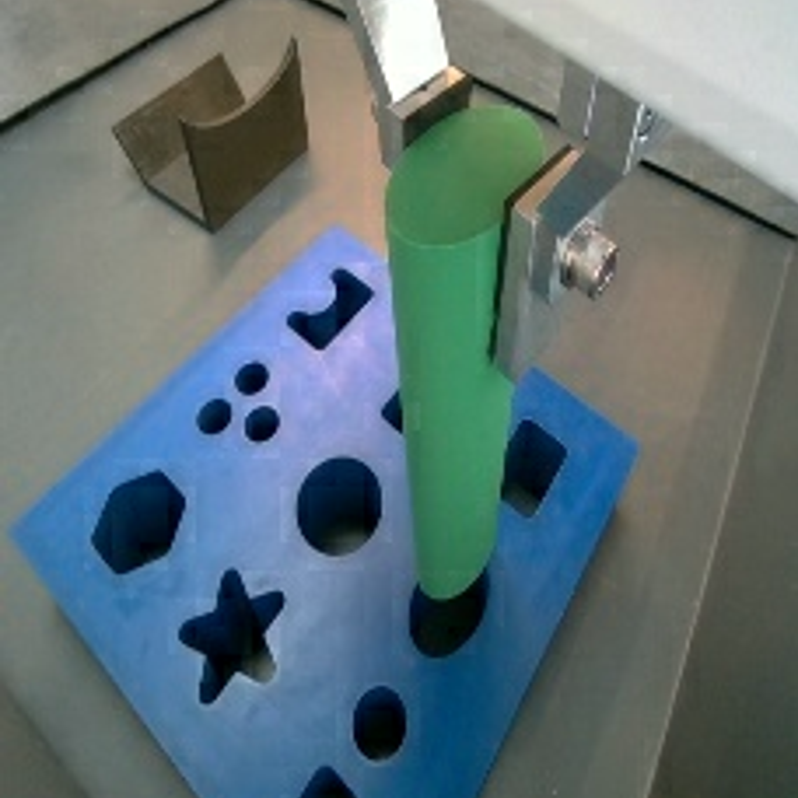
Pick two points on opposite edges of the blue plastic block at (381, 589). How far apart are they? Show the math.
Physical size ≈ 22.5 cm
Opposite edges: (177, 372), (508, 723)
Apparent size = √((508 − 177)² + (723 − 372)²) = 482 px
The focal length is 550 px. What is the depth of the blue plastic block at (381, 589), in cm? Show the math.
Distance from the camera = focal length × physical size ÷ apparent size = 550 × 22.5 ÷ 482 = 25.7 cm
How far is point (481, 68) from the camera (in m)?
0.57
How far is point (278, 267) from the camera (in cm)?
42.9
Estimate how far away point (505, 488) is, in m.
0.34
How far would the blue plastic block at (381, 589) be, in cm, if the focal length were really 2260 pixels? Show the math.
Distance from the camera = focal length × physical size ÷ apparent size = 2260 × 22.5 ÷ 482 = 105.5 cm
